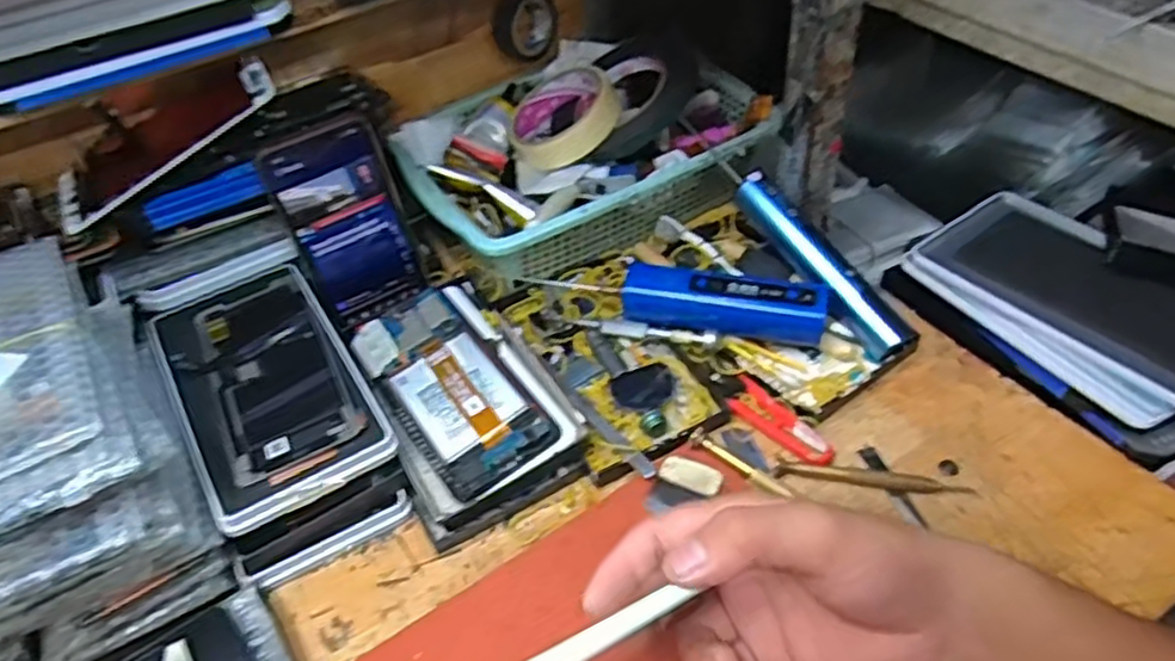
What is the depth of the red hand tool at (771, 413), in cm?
48.9
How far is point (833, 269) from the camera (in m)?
0.522
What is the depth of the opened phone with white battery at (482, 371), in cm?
50.3
